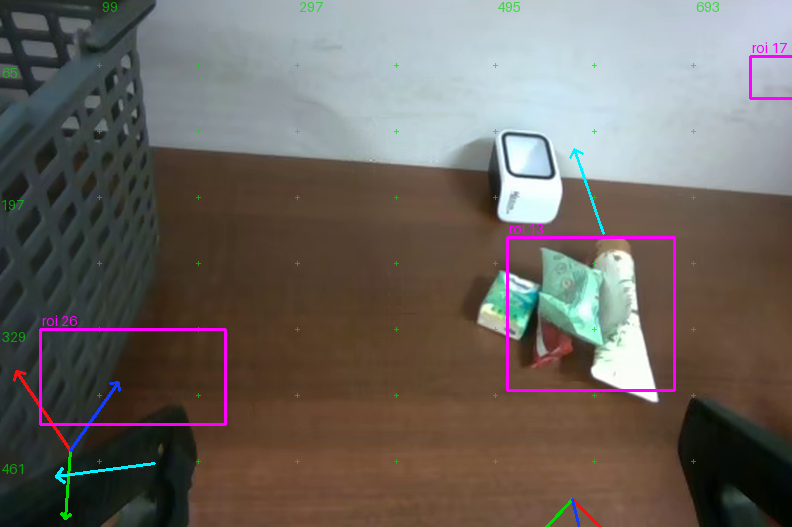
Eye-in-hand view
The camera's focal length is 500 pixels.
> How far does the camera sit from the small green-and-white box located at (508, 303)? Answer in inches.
21.5
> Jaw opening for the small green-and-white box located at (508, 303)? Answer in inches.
2.2
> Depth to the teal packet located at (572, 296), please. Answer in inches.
20.6
